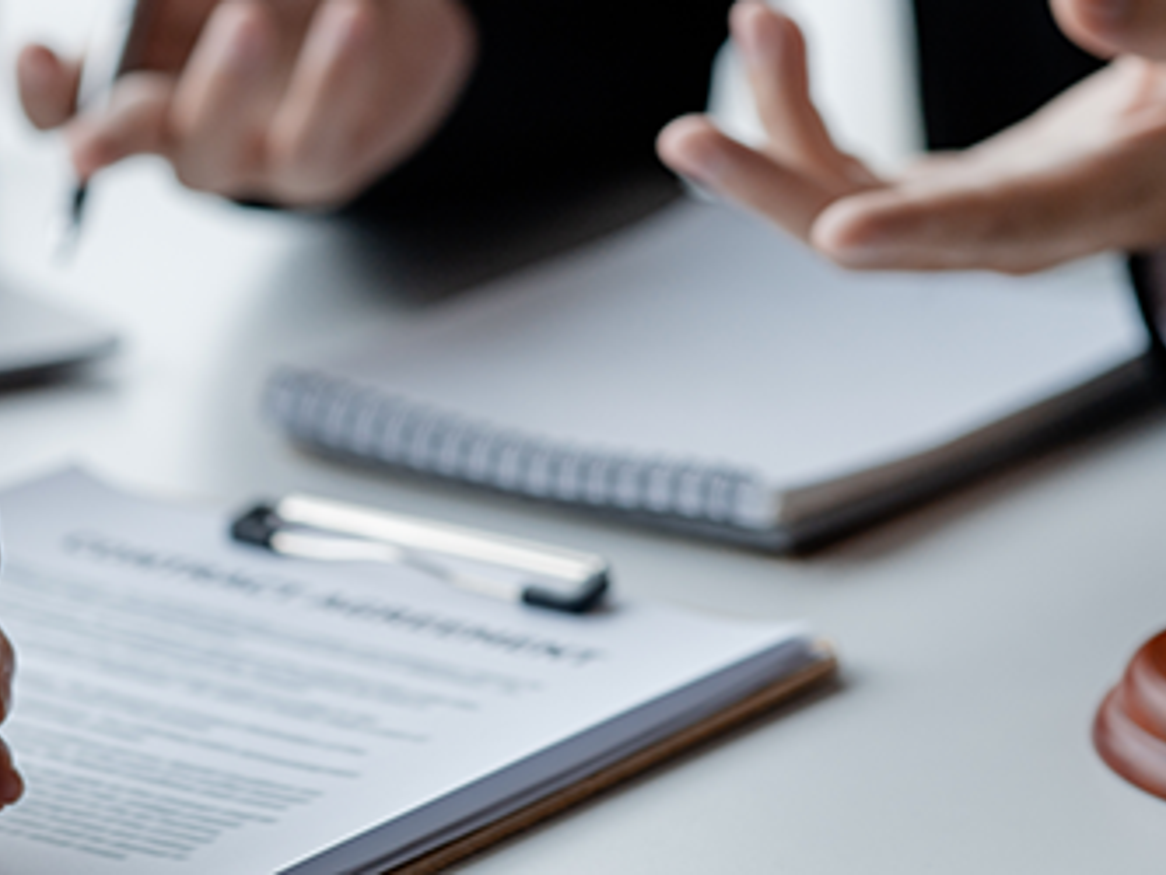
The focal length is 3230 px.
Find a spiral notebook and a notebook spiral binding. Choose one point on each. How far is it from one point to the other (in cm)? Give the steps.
Spiral notebook: at (726, 383), depth: about 85.5 cm
Notebook spiral binding: at (509, 456), depth: about 81.6 cm
Difference in the image plane: about 6.2 cm
Depth difference = 85.5 - 81.6 = 3.9 cm
Total distance = sqrt(difference in the image plane^2 + depth difference^2) = sqrt(6.2^2 + 3.9^2) = 7.3 cm
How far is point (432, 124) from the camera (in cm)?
111.0
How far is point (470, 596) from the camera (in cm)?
74.2
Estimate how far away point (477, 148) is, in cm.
112.6
